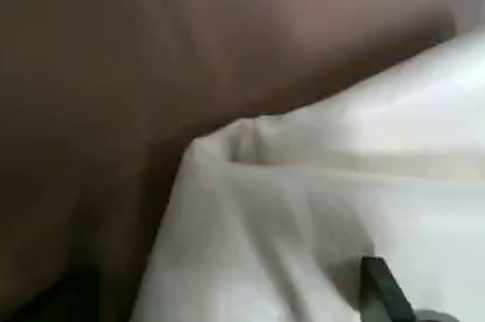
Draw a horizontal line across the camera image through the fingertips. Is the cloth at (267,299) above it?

no

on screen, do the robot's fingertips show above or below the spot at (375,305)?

above

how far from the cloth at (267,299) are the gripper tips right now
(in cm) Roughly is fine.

approx. 2 centimetres

